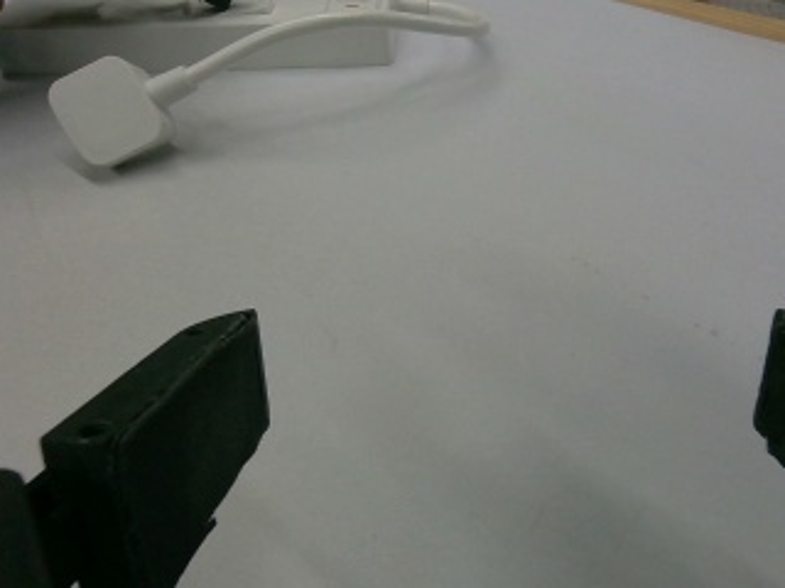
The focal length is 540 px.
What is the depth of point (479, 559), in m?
0.121
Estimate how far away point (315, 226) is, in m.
0.200
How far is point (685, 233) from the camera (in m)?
0.194
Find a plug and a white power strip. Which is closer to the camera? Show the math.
Plug: pixel (106, 101), depth ≈ 21.3 cm
White power strip: pixel (50, 35), depth ≈ 27.4 cm
Depths: 21.3 < 27.4
Closer to the camera: plug
